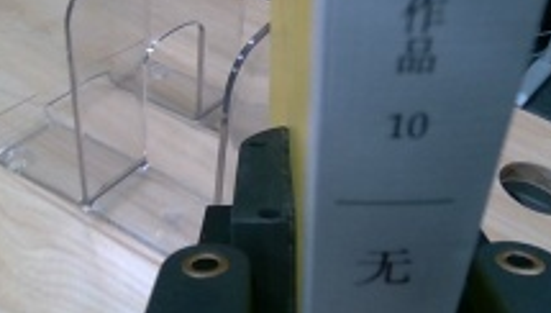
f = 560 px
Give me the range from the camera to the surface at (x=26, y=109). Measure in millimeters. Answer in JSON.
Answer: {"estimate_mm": 331}
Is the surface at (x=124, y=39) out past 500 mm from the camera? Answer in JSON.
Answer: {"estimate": false}
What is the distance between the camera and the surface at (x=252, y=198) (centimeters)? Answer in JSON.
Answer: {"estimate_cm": 8.3}
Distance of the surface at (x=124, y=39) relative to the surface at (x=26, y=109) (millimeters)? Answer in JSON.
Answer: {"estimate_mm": 103}
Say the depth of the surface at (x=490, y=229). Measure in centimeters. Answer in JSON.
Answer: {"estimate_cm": 32.1}
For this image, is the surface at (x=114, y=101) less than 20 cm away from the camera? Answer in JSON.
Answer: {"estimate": false}
